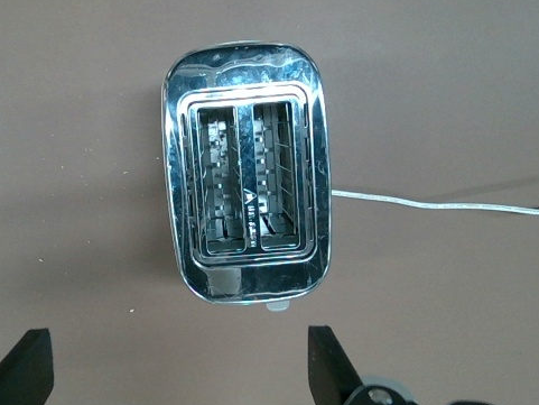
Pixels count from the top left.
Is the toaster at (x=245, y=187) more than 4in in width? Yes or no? yes
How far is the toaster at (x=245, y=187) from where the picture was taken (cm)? 41.4
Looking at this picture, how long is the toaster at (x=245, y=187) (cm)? 24.6
